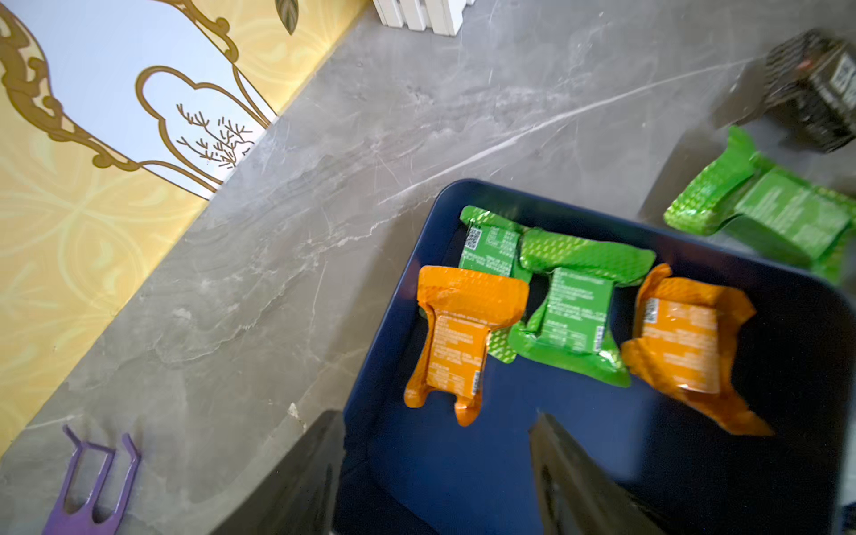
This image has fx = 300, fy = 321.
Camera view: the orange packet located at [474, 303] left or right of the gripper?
right
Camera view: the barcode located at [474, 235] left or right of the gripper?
right
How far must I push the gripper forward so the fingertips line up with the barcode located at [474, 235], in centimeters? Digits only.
12.8
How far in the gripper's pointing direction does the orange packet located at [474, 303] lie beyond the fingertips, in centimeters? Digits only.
9.3
